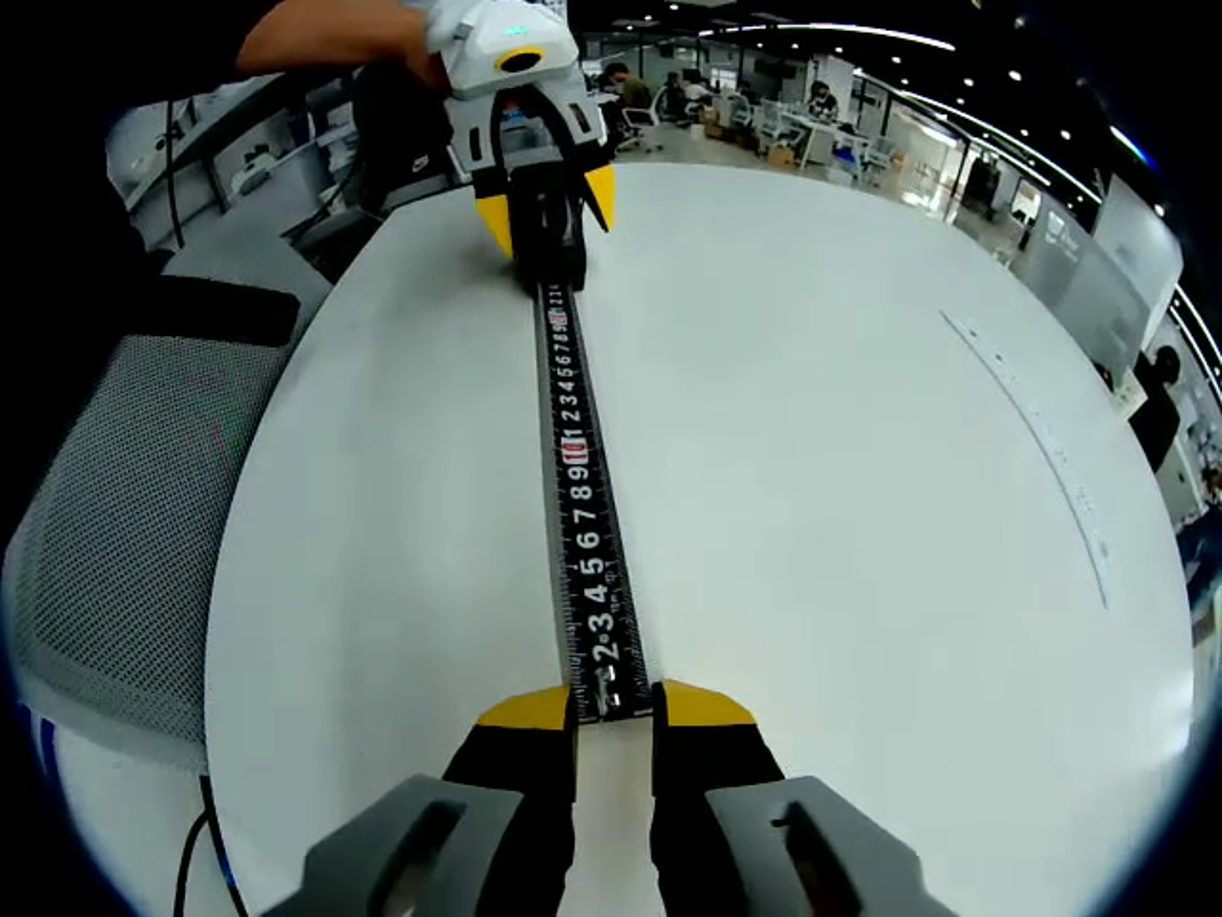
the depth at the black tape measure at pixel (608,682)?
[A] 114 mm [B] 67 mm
[A]
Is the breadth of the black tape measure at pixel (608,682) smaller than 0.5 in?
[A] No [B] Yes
[A]
